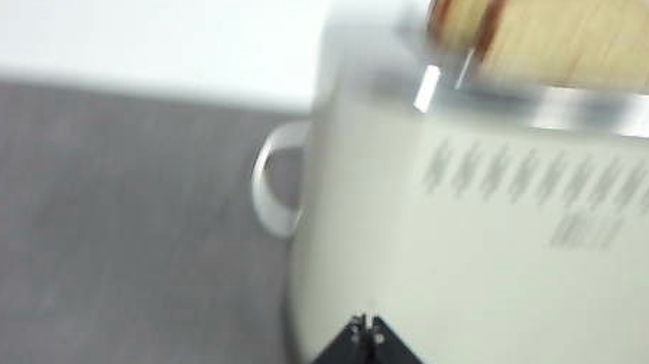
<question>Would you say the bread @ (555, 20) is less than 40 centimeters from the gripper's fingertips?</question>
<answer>Yep</answer>
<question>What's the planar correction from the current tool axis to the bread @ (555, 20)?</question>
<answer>9.1 centimeters right, 4.4 centimeters up</answer>
